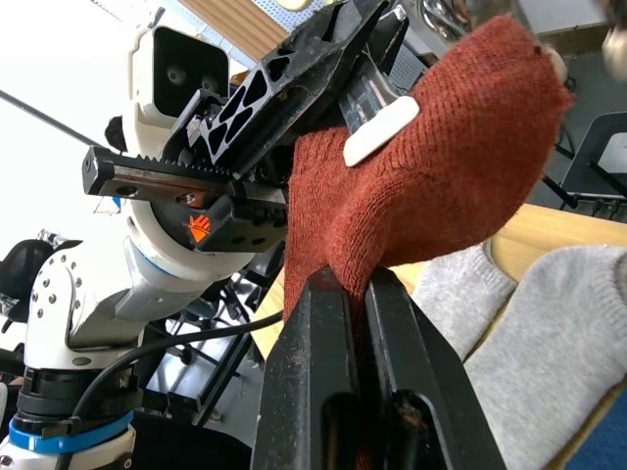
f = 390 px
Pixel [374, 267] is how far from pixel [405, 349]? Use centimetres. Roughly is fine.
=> Best guess: 2 cm.
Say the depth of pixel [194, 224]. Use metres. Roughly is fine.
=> Somewhere near 0.14 m.
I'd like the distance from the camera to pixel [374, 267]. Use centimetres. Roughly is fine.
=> It's about 8 cm away.
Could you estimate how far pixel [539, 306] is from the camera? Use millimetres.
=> The camera is 271 mm from pixel [539, 306].
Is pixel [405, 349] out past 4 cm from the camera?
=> Yes
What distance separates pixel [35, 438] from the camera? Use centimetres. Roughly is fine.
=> Depth: 21 cm.
